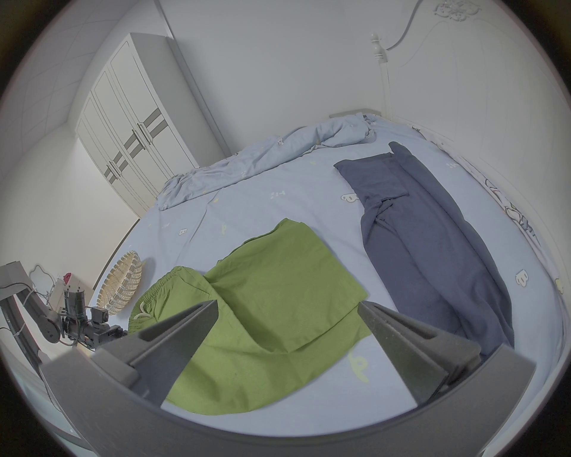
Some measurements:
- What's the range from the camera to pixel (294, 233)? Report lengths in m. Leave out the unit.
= 0.302
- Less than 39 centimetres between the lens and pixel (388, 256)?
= Yes
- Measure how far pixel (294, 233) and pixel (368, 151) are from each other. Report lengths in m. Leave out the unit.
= 0.472
